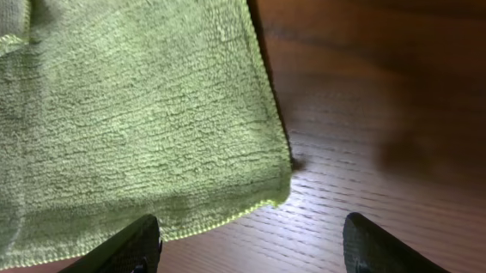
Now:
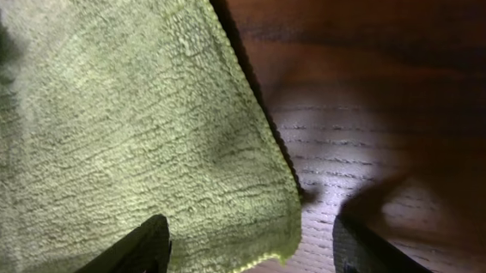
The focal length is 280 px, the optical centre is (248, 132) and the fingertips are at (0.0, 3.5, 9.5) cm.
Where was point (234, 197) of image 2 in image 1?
[237, 161]
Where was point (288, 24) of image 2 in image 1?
[303, 30]
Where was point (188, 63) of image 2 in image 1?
[221, 46]
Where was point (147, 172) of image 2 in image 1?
[165, 134]
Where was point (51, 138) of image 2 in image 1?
[72, 98]
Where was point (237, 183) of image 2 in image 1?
[241, 149]
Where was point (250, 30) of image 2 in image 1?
[272, 29]
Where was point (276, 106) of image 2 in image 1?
[282, 90]
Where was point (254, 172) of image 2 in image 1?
[257, 141]
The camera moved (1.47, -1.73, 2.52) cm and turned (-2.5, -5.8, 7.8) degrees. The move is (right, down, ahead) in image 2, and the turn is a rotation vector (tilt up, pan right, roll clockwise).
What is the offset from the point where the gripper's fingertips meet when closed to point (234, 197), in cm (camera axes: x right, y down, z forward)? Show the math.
In image 1: (237, 161)
Lens distortion: small
Without the rotation = (237, 161) rotated by (2.5, 5.8, -7.8) degrees = (268, 148)
Shift in y = 148 - 197 = -49 px
Pixels from centre = 148 - 132 = 16 px
Depth = (focal length · move down - pixels from centre · move ahead) / shift = (280 · (-1.73) - 16 · 2.52) / (-49) = (-484.4 - 40.32) / (-49) = -524.72 / (-49) = 10.7 cm
Right of the camera = (x - centre x) · depth / focal length = (234 - 248) · 10.7 / 280 = -0.5 cm
Down from the camera = (y - centre y) · depth / focal length = (197 - 132) · 10.7 / 280 = 2.5 cm
Offset = (right, down, depth) - fingertips = (-0.5, 2.5, 10.7) - (0.0, 3.5, 9.5) = (-0.5, -1.0, 1.2) cm
Between the fingers? no
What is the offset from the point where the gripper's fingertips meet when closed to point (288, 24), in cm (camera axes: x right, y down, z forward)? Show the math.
In image 1: (303, 30)
Lens distortion: small
Without the rotation = (303, 30) rotated by (2.5, 5.8, -7.8) degrees = (318, 5)
Shift in x = 318 - 288 = 30 px
Pixels from centre = 318 - 248 = 70 px
Depth = (focal length · move right - pixels from centre · move ahead) / shift = (280 · 1.47 - 70 · 2.52) / 30 = (411.6 - 176.4) / 30 = 235.2 / 30 = 7.8 cm
Right of the camera = (x - centre x) · depth / focal length = (288 - 248) · 7.8 / 280 = 1.1 cm
Down from the camera = (y - centre y) · depth / focal length = (24 - 132) · 7.8 / 280 = -3.0 cm
Offset = (right, down, depth) - fingertips = (1.1, -3.0, 7.8) - (0.0, 3.5, 9.5) = (1.1, -6.5, -1.7) cm
Between the fingers? no
